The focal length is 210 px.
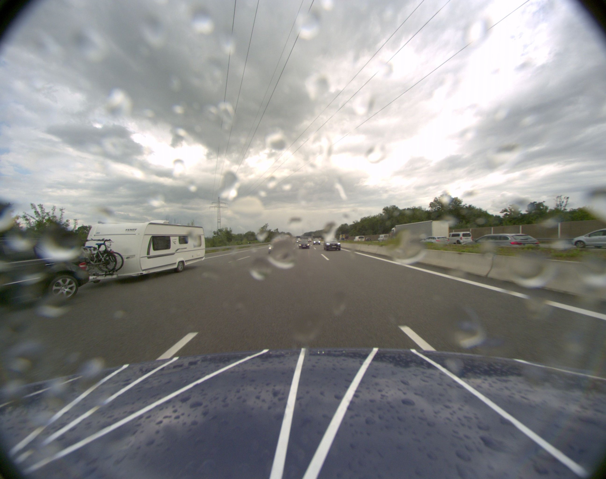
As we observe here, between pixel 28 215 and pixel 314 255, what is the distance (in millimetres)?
21106

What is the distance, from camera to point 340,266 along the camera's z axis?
504 inches

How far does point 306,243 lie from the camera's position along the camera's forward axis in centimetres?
3467

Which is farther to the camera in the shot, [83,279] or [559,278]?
[83,279]

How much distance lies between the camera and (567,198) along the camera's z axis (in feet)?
109

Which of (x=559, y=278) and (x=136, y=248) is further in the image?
(x=136, y=248)

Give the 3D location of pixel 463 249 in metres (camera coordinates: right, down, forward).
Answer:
(9.39, 0.46, 12.56)

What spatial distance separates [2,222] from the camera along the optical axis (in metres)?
13.6

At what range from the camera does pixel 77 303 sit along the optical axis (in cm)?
612

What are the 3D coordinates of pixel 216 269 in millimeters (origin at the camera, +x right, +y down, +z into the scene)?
(-5189, 1637, 12627)

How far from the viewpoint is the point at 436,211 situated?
6244 centimetres

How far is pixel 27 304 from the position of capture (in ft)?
17.2

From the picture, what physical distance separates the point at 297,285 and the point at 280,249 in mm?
16147

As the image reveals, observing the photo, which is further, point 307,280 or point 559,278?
point 307,280

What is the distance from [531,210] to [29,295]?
184 ft

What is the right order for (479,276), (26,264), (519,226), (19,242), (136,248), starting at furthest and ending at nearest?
(519,226), (19,242), (136,248), (479,276), (26,264)

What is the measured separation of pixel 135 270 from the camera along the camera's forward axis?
27.7 ft

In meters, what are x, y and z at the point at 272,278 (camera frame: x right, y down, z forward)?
(-1.40, 1.57, 9.24)

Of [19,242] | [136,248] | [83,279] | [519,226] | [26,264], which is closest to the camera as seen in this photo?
[26,264]

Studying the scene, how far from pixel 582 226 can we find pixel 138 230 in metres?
44.6

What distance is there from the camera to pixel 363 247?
2460 centimetres

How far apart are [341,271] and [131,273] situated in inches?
358

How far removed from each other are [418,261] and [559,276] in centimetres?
685
